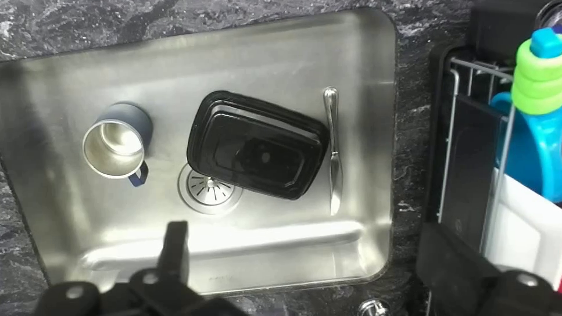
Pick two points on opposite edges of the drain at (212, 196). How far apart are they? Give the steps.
True size: about 10.9 cm
Edges: (178, 182), (233, 206)
Apparent size = sqrt((233 - 178)^2 + (206 - 182)^2) = 60 px
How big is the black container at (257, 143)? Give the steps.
True size: about 21.9 cm
Edges: (192, 124), (319, 165)
Apparent size = sqrt((319 - 192)^2 + (165 - 124)^2) = 133 px
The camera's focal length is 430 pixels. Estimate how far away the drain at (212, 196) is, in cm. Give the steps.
Depth = focal length * true size / apparent size = 430 * 10.9 / 60 = 78.1 cm
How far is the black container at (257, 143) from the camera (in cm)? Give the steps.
Depth = focal length * true size / apparent size = 430 * 21.9 / 133 = 70.8 cm
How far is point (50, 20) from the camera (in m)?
0.521
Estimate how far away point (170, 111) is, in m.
0.706
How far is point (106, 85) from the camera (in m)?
0.685
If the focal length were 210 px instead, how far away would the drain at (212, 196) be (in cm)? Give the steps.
Depth = focal length * true size / apparent size = 210 * 10.9 / 60 = 38.1 cm
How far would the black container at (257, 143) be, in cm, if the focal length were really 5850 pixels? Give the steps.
Depth = focal length * true size / apparent size = 5850 * 21.9 / 133 = 963.3 cm
